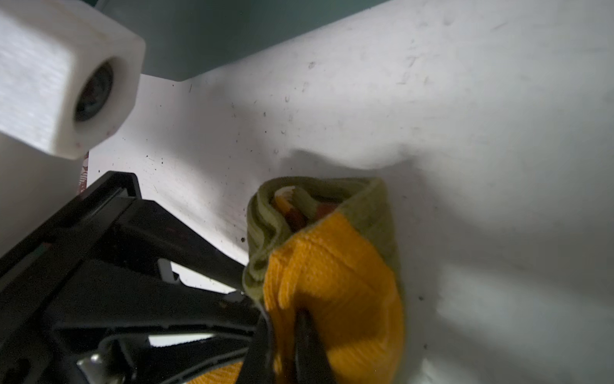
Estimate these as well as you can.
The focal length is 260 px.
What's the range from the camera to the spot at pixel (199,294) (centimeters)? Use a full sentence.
In this image, the depth of the spot at pixel (199,294) is roughly 9.6 centimeters.
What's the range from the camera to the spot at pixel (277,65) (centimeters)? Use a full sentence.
In this image, the depth of the spot at pixel (277,65) is roughly 13.9 centimeters.
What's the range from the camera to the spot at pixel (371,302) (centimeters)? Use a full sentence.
In this image, the depth of the spot at pixel (371,302) is roughly 8.7 centimeters.
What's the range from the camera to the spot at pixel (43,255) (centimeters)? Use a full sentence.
In this image, the depth of the spot at pixel (43,255) is roughly 8.2 centimeters.
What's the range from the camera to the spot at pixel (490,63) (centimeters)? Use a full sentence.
In this image, the depth of the spot at pixel (490,63) is roughly 8.2 centimeters.
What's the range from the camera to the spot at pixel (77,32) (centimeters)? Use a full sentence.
In this image, the depth of the spot at pixel (77,32) is roughly 5.2 centimeters.
